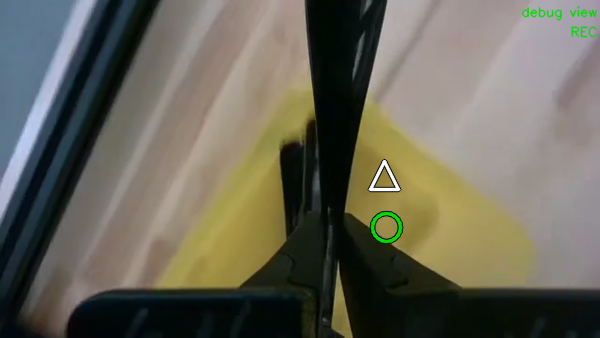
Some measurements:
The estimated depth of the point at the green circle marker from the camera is 19 cm.
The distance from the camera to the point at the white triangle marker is 19 cm.
